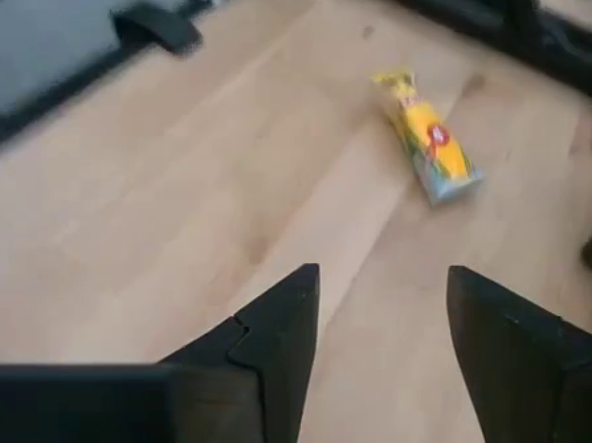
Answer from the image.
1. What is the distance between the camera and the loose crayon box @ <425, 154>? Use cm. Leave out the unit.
25.9
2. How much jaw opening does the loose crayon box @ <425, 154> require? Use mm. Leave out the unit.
29
